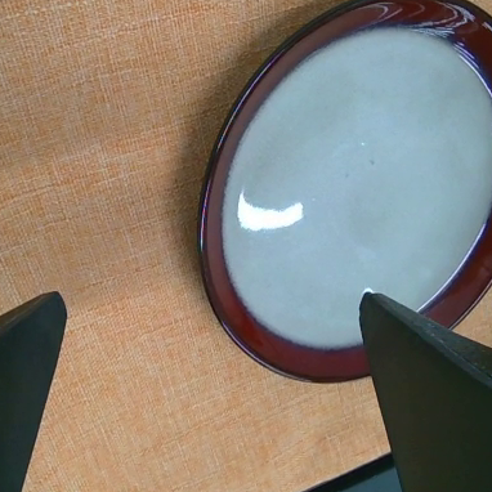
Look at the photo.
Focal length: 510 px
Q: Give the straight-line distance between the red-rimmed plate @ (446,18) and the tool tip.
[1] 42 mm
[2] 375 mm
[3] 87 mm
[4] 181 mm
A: 4
